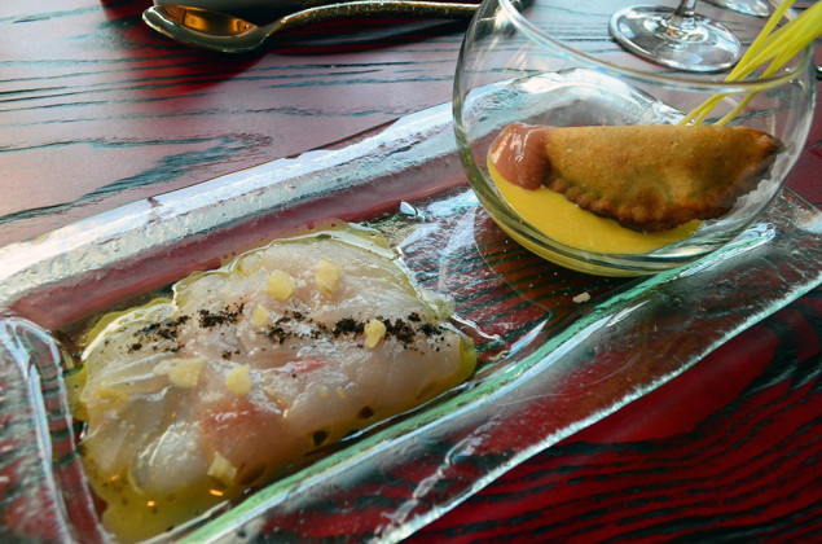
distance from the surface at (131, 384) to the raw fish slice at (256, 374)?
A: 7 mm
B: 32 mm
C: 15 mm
B

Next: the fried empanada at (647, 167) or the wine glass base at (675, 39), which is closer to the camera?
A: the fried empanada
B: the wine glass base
A

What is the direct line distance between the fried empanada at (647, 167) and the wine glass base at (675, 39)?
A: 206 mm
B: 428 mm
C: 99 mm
A

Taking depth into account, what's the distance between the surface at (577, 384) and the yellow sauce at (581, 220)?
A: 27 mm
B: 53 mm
B

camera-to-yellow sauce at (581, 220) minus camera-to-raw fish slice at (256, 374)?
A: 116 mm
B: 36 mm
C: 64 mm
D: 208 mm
B

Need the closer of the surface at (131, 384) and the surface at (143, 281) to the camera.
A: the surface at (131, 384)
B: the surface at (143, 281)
A

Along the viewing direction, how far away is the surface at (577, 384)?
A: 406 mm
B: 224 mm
B

